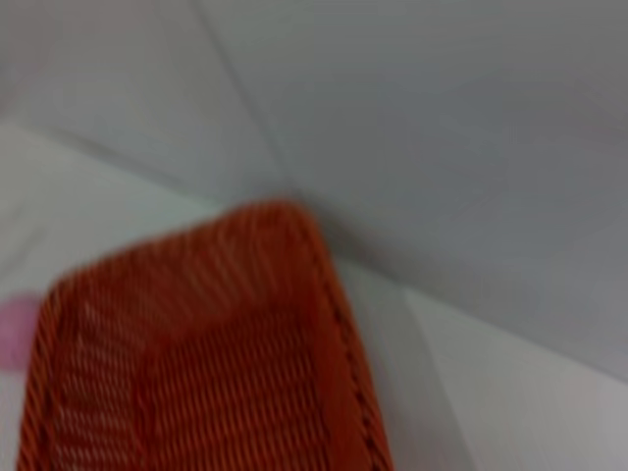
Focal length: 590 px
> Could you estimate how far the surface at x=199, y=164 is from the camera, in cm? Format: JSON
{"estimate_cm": 51.1}
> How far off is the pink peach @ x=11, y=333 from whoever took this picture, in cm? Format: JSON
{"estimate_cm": 48.3}
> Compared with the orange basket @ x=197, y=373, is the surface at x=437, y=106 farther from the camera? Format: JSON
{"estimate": false}
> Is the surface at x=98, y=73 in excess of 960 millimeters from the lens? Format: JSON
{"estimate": false}
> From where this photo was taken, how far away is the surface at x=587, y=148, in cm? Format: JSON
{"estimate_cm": 24.6}
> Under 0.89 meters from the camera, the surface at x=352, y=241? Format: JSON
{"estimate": true}
